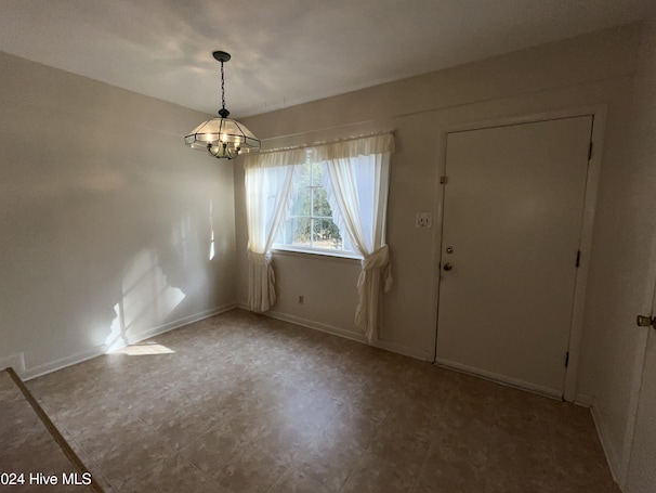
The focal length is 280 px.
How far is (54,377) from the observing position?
2.40 m

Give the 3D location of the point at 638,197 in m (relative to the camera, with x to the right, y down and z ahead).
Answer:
(1.71, -0.27, 1.56)

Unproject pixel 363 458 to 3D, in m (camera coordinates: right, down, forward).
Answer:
(0.20, 1.22, 1.65)

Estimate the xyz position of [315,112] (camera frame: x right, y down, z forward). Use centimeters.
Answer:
(-14, -147, 309)

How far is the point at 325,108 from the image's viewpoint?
9.90ft

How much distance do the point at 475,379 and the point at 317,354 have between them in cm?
141

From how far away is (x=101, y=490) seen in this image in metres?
1.39

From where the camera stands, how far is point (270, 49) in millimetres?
2092

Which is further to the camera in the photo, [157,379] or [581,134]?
[157,379]

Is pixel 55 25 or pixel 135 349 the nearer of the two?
pixel 55 25

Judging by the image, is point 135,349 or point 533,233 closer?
point 533,233

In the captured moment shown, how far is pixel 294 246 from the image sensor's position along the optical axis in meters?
3.57

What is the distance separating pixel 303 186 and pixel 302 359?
1.94 metres

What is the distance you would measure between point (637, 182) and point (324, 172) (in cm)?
239

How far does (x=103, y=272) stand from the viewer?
2751 millimetres

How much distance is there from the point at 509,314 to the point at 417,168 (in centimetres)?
144

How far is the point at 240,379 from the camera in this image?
2.41 meters

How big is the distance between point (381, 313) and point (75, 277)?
2887 mm

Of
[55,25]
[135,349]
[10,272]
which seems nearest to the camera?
[55,25]

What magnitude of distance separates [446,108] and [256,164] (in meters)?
2.24

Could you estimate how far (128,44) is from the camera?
2029mm

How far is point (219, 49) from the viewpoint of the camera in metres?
2.08

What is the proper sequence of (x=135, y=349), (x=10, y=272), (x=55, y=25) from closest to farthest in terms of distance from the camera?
(x=55, y=25), (x=10, y=272), (x=135, y=349)
